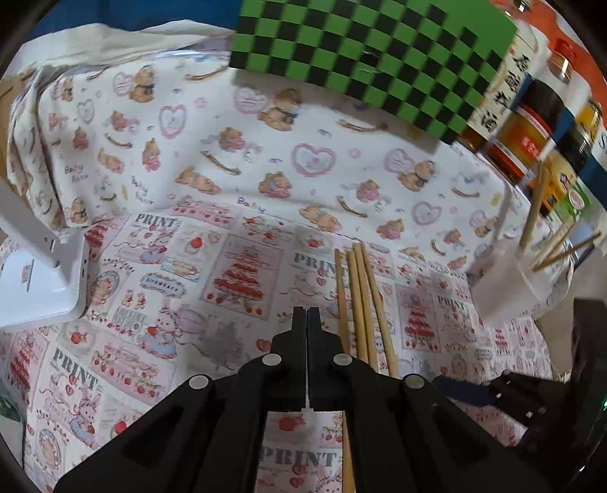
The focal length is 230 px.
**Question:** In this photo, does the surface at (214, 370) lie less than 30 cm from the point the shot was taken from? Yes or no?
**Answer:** Yes

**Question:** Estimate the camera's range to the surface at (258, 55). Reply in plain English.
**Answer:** The camera is 10.4 cm from the surface at (258, 55).

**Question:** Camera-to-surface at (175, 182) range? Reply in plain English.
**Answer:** Close to 19.7 cm.

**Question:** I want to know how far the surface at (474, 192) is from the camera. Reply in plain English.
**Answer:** The surface at (474, 192) sits about 18.6 cm away.

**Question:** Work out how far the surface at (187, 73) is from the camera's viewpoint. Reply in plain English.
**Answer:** Close to 12.5 cm.

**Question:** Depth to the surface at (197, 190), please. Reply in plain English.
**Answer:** 21.1 cm from the camera.

